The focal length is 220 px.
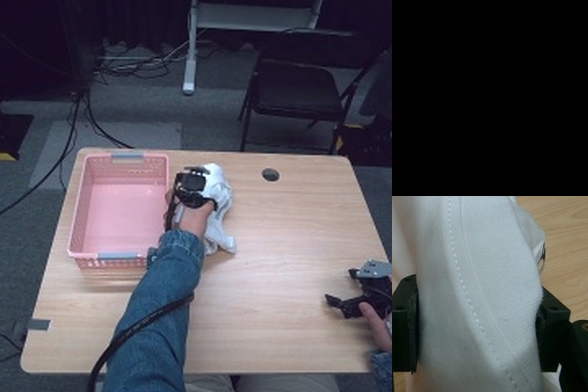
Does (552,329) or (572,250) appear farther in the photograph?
(572,250)

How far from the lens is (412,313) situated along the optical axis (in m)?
0.08

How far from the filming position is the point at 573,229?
227 mm

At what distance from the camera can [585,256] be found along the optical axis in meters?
0.22

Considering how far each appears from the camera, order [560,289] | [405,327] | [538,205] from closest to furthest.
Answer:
[405,327] → [560,289] → [538,205]

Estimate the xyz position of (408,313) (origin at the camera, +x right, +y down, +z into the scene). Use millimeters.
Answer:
(-28, 7, 73)

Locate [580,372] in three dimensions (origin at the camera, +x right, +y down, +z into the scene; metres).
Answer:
(0.024, 0.022, 0.066)

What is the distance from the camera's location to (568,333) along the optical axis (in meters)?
0.08

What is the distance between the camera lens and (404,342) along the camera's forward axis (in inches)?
2.88

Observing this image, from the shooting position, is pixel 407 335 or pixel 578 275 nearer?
pixel 407 335

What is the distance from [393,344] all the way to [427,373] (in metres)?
0.02

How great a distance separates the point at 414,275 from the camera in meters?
0.10

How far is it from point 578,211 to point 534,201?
1.80 inches

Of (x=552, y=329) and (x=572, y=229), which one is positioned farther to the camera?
(x=572, y=229)

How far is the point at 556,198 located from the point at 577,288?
0.314ft

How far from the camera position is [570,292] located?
0.665 feet

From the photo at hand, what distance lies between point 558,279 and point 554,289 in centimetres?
1.1

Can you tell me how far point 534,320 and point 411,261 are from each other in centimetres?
5.8

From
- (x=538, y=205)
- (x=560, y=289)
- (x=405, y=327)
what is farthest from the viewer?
(x=538, y=205)

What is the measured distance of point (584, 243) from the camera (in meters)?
0.23

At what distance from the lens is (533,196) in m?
0.23

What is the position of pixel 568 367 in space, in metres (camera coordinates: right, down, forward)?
(0.024, 0.023, 0.075)

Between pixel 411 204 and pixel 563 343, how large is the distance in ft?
0.24
